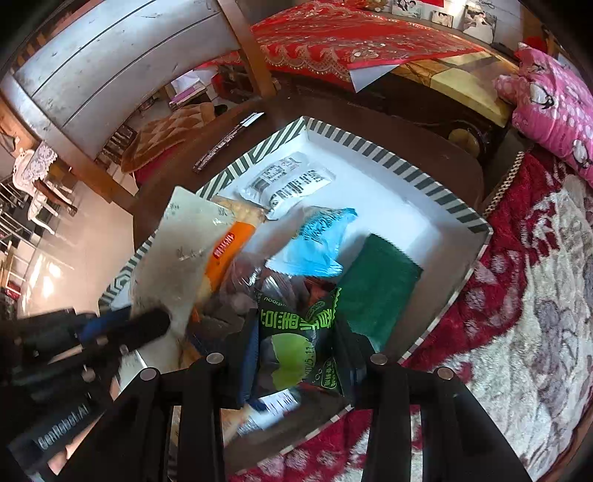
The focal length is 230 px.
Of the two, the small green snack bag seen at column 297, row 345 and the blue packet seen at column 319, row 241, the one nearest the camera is the small green snack bag.
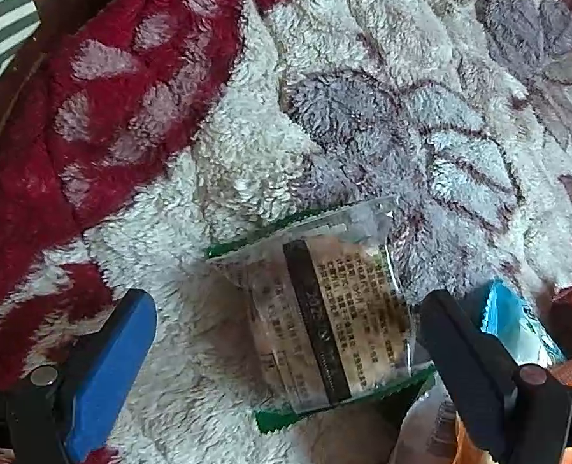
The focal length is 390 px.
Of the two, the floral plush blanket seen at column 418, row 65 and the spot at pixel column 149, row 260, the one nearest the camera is the spot at pixel column 149, row 260.
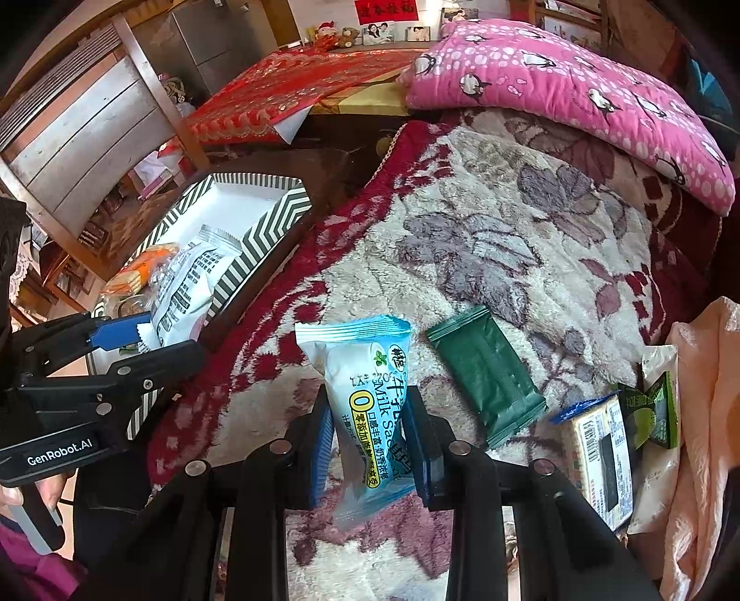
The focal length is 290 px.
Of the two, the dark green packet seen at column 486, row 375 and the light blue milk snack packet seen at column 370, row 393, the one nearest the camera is the light blue milk snack packet.
